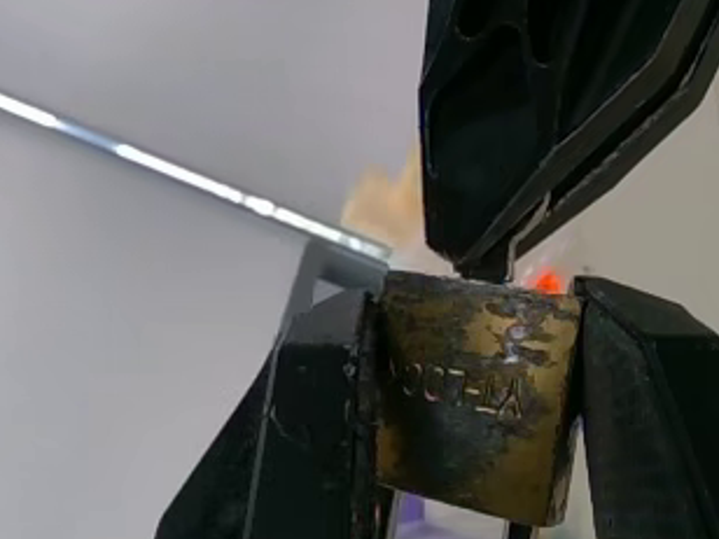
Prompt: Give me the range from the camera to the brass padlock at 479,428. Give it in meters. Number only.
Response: 0.101

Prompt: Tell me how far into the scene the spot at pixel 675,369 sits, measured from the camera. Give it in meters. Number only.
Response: 0.075

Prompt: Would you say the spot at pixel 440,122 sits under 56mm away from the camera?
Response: no

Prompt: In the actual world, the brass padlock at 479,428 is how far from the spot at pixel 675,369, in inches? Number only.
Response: 1.2

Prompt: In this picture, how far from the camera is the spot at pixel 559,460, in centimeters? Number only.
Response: 10.0

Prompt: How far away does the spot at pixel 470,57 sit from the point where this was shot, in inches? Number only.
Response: 3.9

